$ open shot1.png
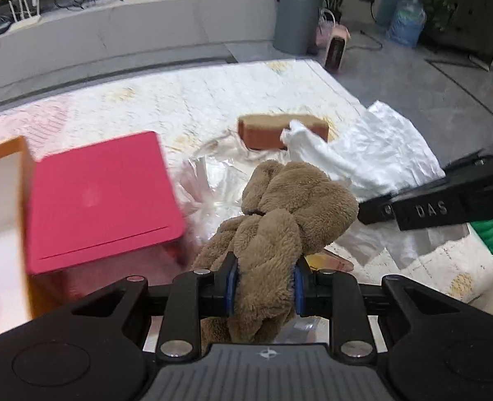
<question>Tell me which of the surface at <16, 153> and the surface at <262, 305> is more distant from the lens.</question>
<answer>Between the surface at <16, 153> and the surface at <262, 305>, the one lying at greater depth is the surface at <16, 153>.</answer>
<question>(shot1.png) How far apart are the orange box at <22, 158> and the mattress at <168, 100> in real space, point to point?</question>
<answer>The orange box at <22, 158> and the mattress at <168, 100> sit about 12.1 inches from each other.</answer>
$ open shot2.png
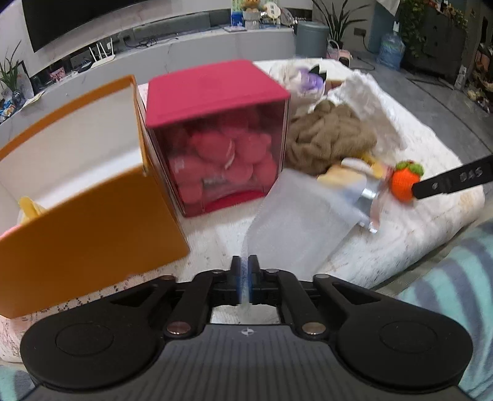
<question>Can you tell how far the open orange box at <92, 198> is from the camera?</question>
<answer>The range from the camera to the open orange box at <92, 198> is 5.1 inches.</answer>
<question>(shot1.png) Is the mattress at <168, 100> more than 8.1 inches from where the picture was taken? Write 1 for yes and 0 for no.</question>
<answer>1</answer>
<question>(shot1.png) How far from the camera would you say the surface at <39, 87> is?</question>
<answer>From where the picture was taken, the surface at <39, 87> is about 49.8 inches away.</answer>
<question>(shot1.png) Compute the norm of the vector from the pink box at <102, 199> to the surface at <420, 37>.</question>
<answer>The estimated distance from the surface at <420, 37> to the pink box at <102, 199> is 113.2 inches.</answer>
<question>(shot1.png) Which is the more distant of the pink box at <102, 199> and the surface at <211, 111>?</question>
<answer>Of the two, the pink box at <102, 199> and the surface at <211, 111>, the farther is the surface at <211, 111>.</answer>
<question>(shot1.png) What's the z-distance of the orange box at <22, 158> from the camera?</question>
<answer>The depth of the orange box at <22, 158> is 9.1 inches.</answer>
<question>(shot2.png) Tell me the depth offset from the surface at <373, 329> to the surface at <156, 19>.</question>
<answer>The additional distance from the camera to the surface at <156, 19>, beyond the surface at <373, 329>, is 46.0 inches.</answer>
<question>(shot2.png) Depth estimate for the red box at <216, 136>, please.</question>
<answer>The camera sees the red box at <216, 136> at a depth of 7.7 inches.</answer>
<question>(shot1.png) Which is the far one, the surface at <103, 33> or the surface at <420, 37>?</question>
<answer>Out of the surface at <103, 33> and the surface at <420, 37>, the one further from the camera is the surface at <420, 37>.</answer>
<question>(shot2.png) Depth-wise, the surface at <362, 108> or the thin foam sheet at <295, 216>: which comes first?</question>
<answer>Of the surface at <362, 108> and the thin foam sheet at <295, 216>, the camera is closer to the thin foam sheet at <295, 216>.</answer>
